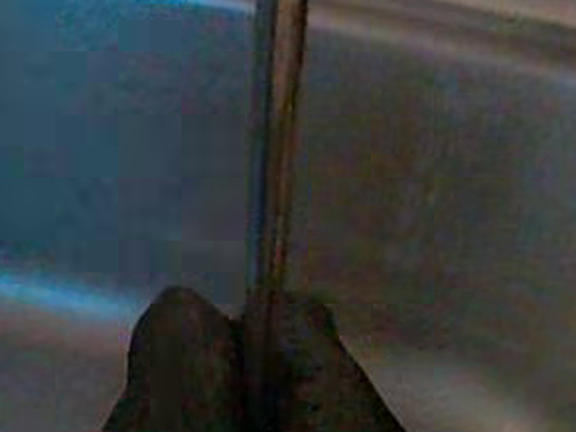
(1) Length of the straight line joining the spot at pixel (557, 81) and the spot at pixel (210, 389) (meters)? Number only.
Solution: 0.298
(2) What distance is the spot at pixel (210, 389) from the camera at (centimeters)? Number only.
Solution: 7.2
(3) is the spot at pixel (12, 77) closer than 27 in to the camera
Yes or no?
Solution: yes
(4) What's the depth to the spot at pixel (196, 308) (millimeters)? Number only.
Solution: 85
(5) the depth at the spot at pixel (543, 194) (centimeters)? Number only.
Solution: 35.0
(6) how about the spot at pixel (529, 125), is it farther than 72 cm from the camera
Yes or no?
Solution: no
